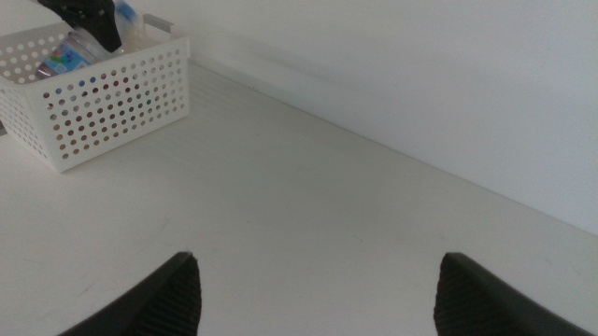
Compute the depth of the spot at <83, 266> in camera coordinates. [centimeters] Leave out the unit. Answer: 46.9
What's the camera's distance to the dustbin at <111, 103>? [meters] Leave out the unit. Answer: 0.600
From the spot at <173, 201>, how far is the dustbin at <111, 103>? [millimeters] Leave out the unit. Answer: 172
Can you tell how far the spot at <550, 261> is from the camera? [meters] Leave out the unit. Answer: 0.512
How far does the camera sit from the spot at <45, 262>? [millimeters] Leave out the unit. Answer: 470
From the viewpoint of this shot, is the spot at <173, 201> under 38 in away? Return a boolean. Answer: True
